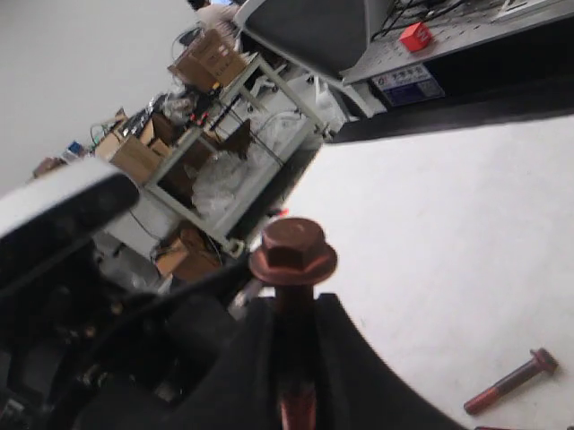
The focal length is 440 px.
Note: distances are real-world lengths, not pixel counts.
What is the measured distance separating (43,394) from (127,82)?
435.3 centimetres

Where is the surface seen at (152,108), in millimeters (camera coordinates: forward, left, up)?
(2906, 903, 575)

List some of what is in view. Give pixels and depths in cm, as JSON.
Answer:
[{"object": "loose bolt", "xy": [511, 385], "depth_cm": 32.9}]

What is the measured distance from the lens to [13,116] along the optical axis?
155.18 inches

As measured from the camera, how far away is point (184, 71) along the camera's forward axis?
111.62 inches

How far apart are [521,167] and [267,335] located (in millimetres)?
456

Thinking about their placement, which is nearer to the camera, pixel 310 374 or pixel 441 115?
pixel 310 374

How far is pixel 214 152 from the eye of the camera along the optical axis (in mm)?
3419

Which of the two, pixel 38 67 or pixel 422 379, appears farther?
pixel 38 67

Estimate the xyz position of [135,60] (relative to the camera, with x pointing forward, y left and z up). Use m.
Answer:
(4.139, 1.441, 1.266)

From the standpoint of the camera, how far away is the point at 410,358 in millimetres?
410

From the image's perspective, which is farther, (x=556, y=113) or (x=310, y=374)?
(x=556, y=113)

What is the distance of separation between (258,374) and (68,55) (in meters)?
4.546

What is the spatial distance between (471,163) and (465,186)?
38 millimetres

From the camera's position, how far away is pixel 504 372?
0.340 metres

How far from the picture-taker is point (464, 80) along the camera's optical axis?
69.5cm

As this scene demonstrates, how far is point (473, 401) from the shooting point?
0.338 m

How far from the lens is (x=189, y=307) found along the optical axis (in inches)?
9.09
